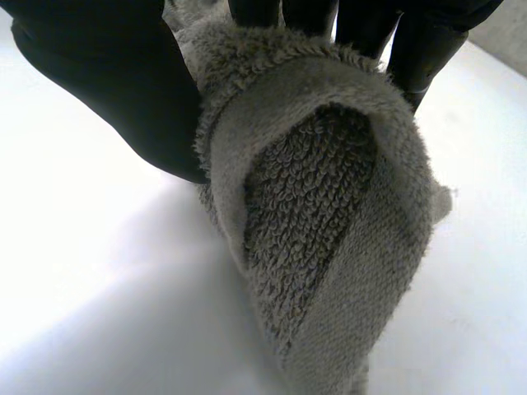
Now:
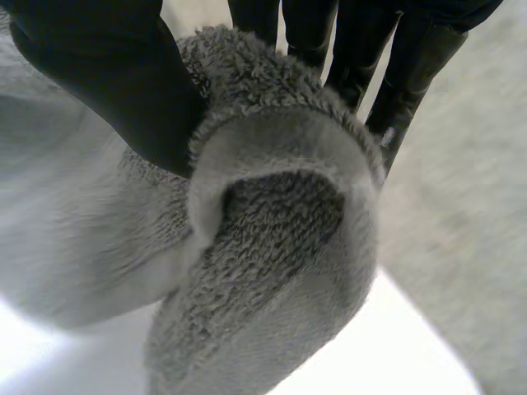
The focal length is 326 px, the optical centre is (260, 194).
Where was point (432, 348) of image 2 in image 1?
out of view
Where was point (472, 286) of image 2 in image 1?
out of view
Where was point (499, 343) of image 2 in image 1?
out of view
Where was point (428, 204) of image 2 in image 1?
out of view
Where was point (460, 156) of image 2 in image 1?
out of view
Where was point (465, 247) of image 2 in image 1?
out of view
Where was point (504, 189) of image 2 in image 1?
out of view
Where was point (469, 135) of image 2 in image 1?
out of view
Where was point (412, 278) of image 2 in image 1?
out of view
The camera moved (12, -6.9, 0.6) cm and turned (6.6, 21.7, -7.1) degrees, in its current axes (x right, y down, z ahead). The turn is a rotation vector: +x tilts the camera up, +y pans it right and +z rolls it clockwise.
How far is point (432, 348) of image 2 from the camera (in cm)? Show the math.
Match in image 1: out of view, so can't triangulate
Depth ≈ 56.2 cm
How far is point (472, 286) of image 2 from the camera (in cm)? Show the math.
Match in image 1: out of view, so can't triangulate
Depth ≈ 55.4 cm
